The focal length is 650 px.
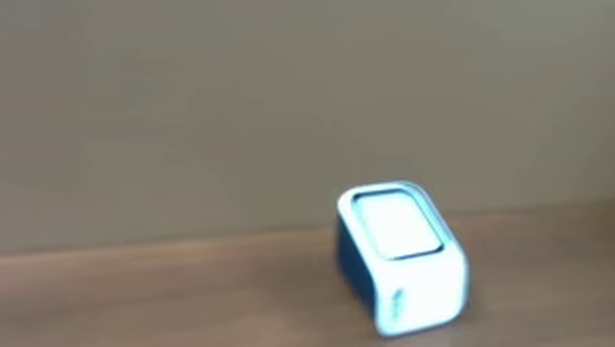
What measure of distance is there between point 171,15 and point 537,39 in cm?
38.3

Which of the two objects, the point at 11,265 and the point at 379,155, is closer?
the point at 11,265

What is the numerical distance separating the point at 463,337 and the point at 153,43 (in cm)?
37.7

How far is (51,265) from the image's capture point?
0.632 metres

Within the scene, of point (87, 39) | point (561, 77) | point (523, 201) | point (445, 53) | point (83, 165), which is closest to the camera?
point (87, 39)

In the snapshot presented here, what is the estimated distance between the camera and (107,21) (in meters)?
0.574

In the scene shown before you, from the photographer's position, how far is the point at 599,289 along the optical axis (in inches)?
25.08

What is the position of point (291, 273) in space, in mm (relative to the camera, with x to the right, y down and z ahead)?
(-14, 98, 636)

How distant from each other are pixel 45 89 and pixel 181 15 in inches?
5.21

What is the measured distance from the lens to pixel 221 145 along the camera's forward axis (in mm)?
653

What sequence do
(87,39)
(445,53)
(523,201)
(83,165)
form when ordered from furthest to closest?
(523,201)
(445,53)
(83,165)
(87,39)

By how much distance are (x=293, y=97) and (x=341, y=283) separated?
188 mm

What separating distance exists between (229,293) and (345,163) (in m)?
0.190

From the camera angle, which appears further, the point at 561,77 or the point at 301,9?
the point at 561,77

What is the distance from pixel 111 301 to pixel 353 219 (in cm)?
22.4

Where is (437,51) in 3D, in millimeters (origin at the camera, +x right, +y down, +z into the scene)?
(136, -126, 666)

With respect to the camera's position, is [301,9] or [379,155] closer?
[301,9]

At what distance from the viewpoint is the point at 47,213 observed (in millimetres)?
638

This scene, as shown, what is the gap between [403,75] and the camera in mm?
669

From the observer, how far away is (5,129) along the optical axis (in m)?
0.593

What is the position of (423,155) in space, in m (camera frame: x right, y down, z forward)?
(0.131, -0.020, 0.722)

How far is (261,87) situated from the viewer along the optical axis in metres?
0.636

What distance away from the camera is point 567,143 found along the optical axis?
770 millimetres
